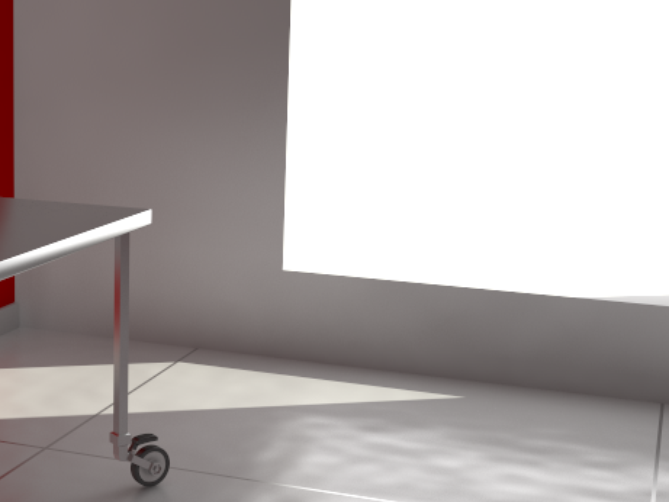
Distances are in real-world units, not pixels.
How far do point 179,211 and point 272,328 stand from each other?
1.65 ft

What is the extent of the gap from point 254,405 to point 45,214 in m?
1.15

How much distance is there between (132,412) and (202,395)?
0.27 metres

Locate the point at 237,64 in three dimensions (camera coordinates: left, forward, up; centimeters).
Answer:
(32, 417, 61)

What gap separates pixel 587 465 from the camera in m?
3.42

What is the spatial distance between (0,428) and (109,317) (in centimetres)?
103

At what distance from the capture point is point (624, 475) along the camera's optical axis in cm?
337

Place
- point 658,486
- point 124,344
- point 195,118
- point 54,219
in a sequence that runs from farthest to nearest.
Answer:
point 195,118
point 658,486
point 124,344
point 54,219

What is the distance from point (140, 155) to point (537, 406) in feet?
5.03

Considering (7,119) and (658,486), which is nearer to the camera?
(658,486)

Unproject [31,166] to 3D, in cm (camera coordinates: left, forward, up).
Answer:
(106, 443, 30)

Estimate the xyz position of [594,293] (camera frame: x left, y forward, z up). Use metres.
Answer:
(-0.80, 4.08, -0.13)

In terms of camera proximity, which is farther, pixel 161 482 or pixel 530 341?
pixel 530 341

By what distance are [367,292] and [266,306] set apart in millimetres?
351

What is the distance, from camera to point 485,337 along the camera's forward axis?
411 centimetres

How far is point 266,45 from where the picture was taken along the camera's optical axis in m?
4.13

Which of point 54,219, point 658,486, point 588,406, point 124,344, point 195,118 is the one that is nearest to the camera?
point 54,219

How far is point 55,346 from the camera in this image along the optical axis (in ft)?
14.2

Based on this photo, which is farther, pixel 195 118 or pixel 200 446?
pixel 195 118

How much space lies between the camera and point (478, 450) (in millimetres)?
3491

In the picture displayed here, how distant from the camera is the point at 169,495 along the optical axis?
3.05 meters

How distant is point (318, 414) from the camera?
3728 millimetres

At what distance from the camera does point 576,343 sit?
4.04 metres
